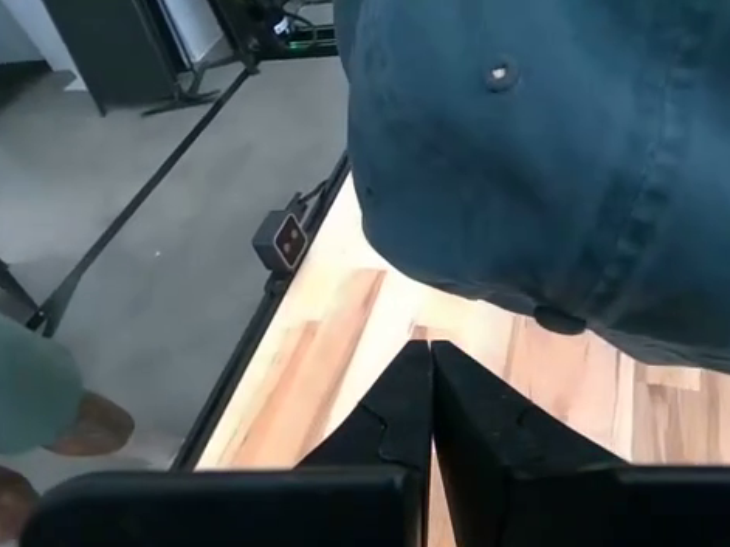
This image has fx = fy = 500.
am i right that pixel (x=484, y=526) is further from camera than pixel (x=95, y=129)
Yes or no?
no
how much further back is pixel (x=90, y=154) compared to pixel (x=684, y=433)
~2.39 m
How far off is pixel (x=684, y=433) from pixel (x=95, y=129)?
~3.23 m
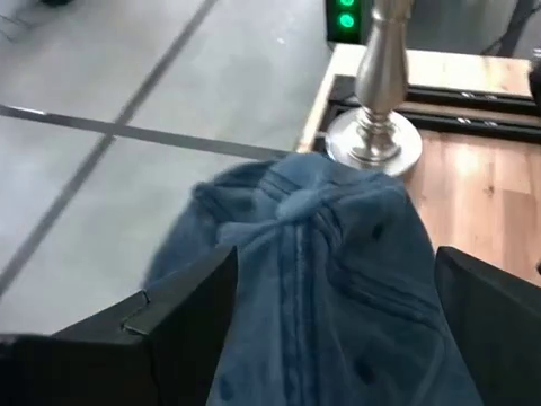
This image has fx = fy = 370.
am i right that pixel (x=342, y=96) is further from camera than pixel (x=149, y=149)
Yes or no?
no
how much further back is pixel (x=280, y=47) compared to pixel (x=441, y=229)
~1.72 m
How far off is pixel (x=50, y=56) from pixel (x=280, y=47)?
~1.51 m
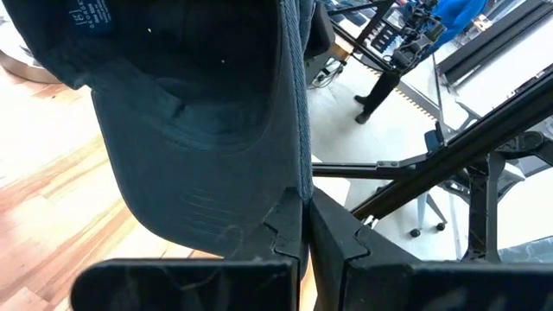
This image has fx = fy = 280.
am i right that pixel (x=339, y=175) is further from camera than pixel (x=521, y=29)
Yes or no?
no
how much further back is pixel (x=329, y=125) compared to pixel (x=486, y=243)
~1.83 m
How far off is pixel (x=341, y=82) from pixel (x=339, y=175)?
~2.72 m
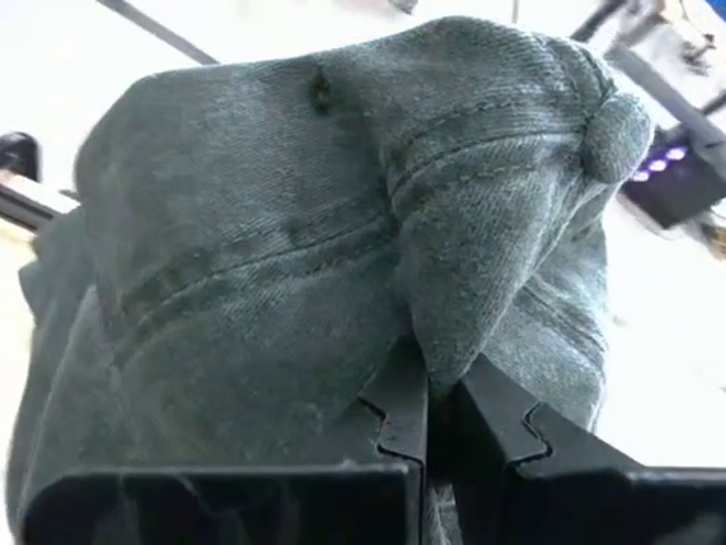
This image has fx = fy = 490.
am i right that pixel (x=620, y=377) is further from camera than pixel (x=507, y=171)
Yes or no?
yes
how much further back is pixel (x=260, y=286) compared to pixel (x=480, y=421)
~0.04 m
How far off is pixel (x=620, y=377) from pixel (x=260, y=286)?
~2.56 m
